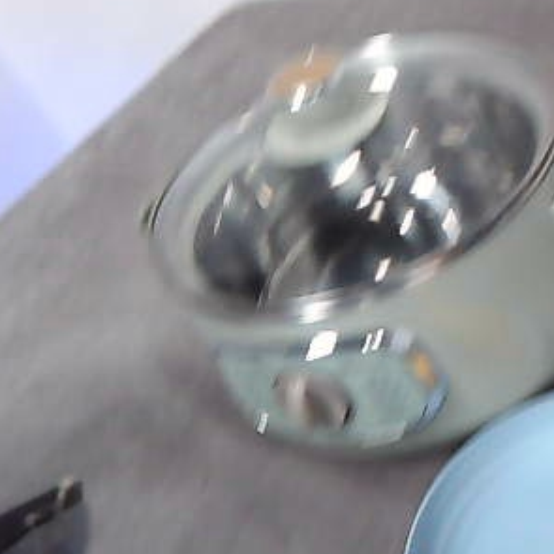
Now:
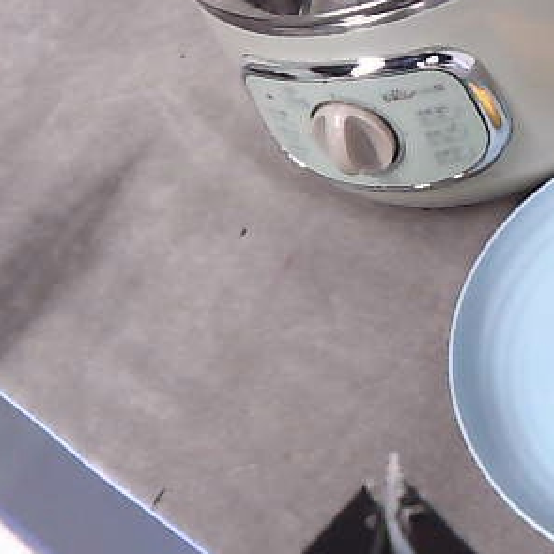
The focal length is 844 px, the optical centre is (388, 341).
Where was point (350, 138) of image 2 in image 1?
[307, 404]
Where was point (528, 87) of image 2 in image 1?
[459, 357]
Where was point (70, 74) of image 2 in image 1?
[44, 343]
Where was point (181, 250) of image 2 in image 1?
[145, 503]
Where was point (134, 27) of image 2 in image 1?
[107, 303]
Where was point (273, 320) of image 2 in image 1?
out of view
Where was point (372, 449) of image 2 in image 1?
out of view
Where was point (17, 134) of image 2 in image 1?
out of view
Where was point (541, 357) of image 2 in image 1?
out of view
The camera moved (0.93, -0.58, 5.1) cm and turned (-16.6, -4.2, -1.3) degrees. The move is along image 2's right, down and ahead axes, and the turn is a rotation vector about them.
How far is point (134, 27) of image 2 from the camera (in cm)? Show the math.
Same point in image 1: (107, 303)
Lens distortion: small
Corrected for the turn = (107, 303) rotated by (16.6, 4.2, 1.3) degrees = (164, 45)
Parallax in x = 164 − 134 = 30 px
Pixels from centre = 164 − 388 = -224 px
Depth = (focal length × move right − pixels from centre × move ahead) ÷ parallax = (844 × 0.93 − (-224) × 5.1) ÷ 30 = (784.92 − (-1142.4)) ÷ 30 = 1927.32 ÷ 30 = 64.2 cm
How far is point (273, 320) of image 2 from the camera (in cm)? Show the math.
Same point in image 1: out of view, so can't triangulate
Depth ≈ 44.6 cm
